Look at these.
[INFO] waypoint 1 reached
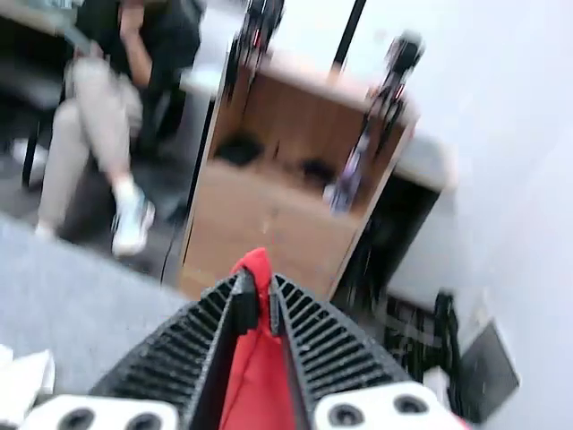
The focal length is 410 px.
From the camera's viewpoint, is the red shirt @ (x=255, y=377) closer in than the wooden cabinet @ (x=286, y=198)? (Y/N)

Y

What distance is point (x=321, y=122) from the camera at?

about 140 cm

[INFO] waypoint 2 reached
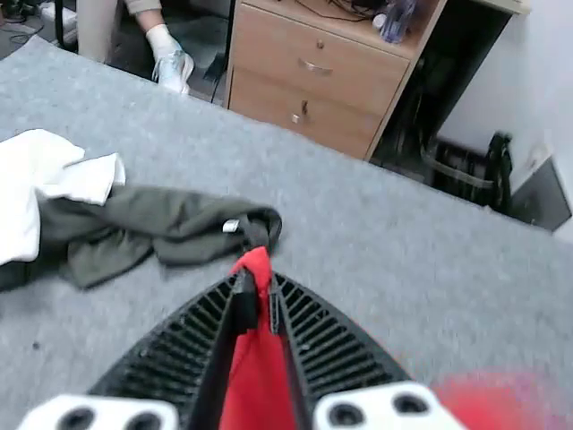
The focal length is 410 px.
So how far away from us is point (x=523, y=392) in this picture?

about 37 cm

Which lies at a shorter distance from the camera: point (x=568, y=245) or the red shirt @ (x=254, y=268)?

the red shirt @ (x=254, y=268)

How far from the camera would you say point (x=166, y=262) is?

about 44 cm

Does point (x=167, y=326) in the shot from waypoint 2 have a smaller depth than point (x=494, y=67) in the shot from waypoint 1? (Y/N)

Y

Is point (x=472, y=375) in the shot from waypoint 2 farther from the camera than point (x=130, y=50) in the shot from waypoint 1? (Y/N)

N

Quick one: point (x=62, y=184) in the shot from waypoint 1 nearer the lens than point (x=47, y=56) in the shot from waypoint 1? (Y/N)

Y

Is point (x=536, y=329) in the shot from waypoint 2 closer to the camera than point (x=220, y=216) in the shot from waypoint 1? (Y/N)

Y

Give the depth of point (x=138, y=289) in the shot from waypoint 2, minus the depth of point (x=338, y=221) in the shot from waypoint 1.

-82 cm

